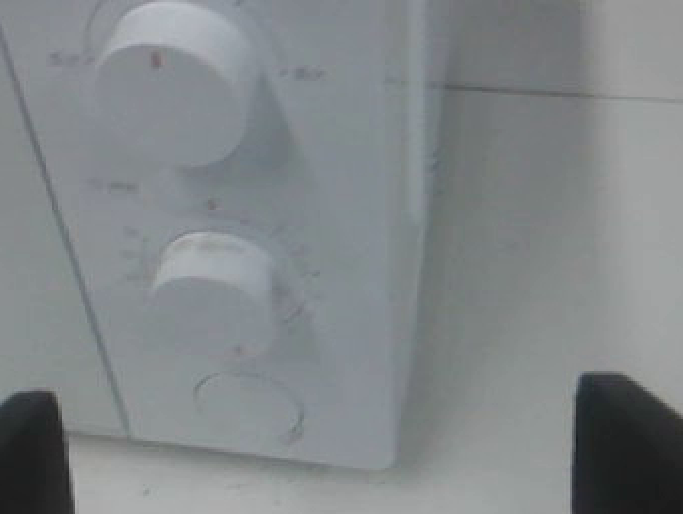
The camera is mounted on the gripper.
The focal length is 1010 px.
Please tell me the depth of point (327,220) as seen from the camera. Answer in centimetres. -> It's 26.1 centimetres away.
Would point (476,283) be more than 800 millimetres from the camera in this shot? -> Nope.
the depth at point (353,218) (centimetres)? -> The camera is 25.9 centimetres from point (353,218).
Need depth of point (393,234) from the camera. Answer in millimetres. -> Around 278 millimetres.
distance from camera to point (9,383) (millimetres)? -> 337 millimetres from the camera.
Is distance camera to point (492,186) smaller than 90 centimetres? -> Yep.
